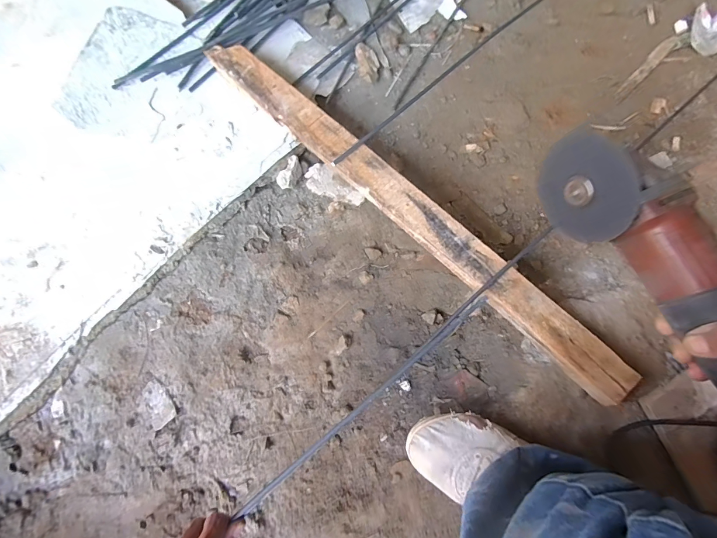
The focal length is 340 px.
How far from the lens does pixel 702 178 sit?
592 mm

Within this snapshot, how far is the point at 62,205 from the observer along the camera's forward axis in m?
0.540

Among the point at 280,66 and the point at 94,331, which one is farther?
the point at 280,66

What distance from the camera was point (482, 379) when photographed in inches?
20.96

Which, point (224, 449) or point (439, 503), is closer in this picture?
point (439, 503)

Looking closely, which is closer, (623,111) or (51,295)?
(51,295)

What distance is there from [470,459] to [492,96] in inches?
24.60

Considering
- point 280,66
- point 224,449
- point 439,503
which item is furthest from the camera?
point 280,66

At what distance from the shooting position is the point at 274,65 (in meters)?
0.645

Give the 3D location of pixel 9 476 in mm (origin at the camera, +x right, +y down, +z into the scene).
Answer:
(-492, 292, 485)

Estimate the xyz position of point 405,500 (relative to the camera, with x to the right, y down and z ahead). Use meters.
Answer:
(0.067, 0.328, 0.488)

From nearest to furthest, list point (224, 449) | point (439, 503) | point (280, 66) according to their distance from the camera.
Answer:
point (439, 503)
point (224, 449)
point (280, 66)

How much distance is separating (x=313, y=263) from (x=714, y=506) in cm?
64.4

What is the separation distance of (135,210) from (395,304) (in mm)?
448

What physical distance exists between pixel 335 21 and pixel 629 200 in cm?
64.3

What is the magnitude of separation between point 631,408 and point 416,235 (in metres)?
0.381

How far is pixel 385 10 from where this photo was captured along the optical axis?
2.290 feet

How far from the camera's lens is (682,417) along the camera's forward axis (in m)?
0.462

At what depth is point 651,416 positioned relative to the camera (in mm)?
466

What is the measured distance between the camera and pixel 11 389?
0.487 metres

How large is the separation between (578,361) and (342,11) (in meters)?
0.757

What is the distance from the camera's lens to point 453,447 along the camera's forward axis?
0.455 m

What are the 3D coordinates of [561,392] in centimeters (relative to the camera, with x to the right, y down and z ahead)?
(29.1, 17.7, 49.5)
